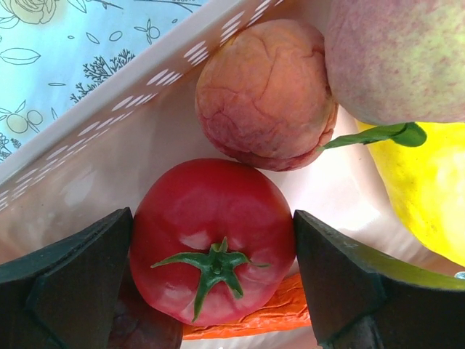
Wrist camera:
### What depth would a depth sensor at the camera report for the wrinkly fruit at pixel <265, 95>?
11.1 centimeters.

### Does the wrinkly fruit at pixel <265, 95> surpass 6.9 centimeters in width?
No.

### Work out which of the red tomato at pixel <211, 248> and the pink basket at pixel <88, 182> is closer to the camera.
The red tomato.

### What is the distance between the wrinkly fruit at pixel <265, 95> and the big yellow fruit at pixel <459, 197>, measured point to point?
10.3 centimeters.

